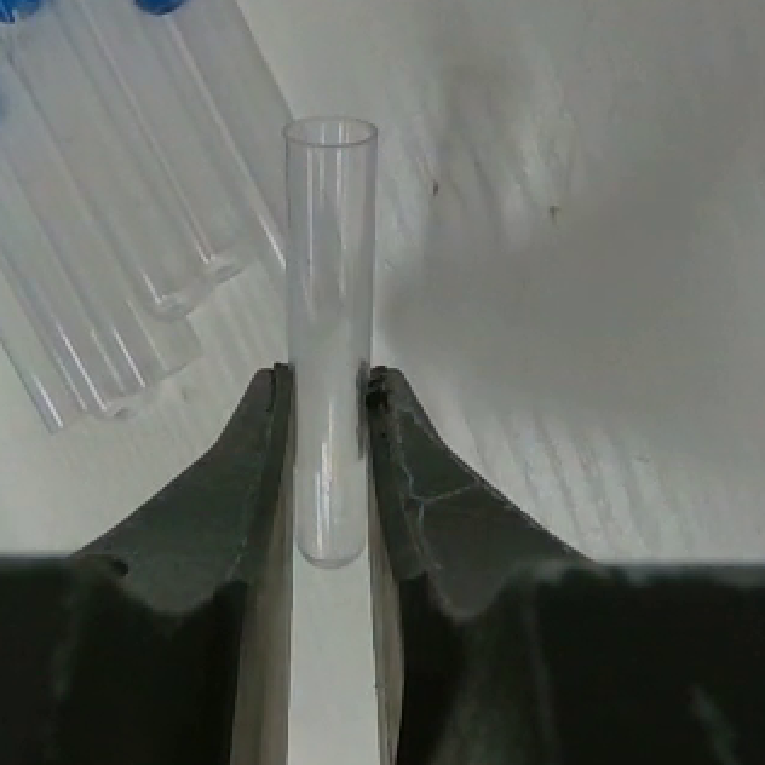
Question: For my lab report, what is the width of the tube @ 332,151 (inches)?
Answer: ~0.5 inches

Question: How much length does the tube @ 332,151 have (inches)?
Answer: ~3.1 inches

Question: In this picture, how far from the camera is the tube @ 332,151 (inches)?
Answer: ~6.4 inches

